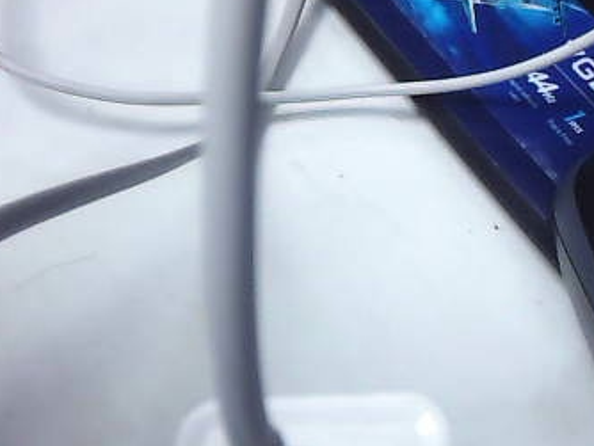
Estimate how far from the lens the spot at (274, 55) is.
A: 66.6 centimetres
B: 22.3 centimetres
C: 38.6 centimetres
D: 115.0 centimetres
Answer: B: 22.3 centimetres
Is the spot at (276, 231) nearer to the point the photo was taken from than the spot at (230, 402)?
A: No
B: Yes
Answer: A: No
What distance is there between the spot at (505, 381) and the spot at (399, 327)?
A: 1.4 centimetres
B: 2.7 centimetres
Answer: B: 2.7 centimetres
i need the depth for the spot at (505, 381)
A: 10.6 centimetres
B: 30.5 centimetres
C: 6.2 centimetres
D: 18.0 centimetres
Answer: D: 18.0 centimetres
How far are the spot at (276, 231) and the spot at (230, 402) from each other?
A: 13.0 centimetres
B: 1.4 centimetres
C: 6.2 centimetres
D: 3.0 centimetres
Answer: A: 13.0 centimetres
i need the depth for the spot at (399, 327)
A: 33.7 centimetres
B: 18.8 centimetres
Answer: B: 18.8 centimetres
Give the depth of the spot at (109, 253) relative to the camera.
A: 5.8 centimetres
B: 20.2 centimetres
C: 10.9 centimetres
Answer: B: 20.2 centimetres
